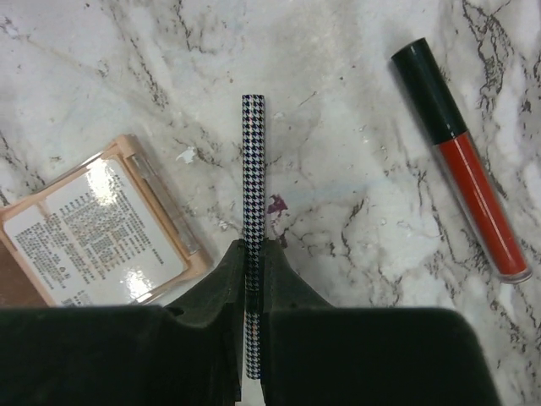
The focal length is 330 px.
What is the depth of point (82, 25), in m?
0.142
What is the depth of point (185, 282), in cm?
15.7
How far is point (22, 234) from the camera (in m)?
0.142
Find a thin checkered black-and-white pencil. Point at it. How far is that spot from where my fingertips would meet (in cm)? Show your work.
Where the fingertips would meet: at (260, 248), depth ≈ 14.9 cm
Thin checkered black-and-white pencil: at (252, 101), depth ≈ 13.9 cm
Ahead = object depth - fingertip depth = 13.9 - 14.9 = -1.0 cm
Right of the fingertips ≈ -0.3 cm
Down from the fingertips ≈ -6.3 cm
Straight-line distance = sqrt(ahead^2 + right^2 + down^2) = sqrt((-1.0)^2 + (-0.3)^2 + (-6.3)^2) = 6.4 cm
